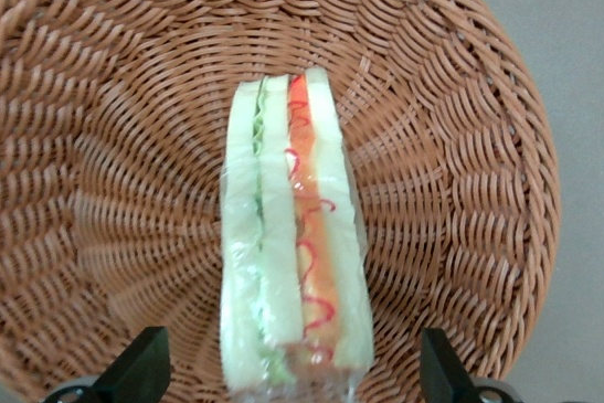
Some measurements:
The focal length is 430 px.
gripper needs to avoid the basket @ (470, 148) — move left or right?
left
in the frame, does the basket @ (470, 148) sit left or right of the sandwich @ (293, 246)?
right
is the sandwich @ (293, 246) down or up from the basket @ (470, 148) in the frame
down
moving the gripper 14 centimeters forward: do the fingertips end up past the basket @ (470, 148)? Return a boolean.
true
